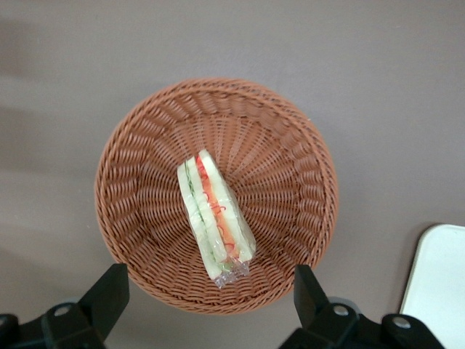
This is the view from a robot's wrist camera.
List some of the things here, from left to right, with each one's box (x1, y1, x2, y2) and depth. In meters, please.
brown wicker basket: [95, 79, 338, 314], 0.370 m
wrapped sandwich: [177, 150, 256, 288], 0.282 m
white plastic tray: [400, 225, 465, 349], 0.413 m

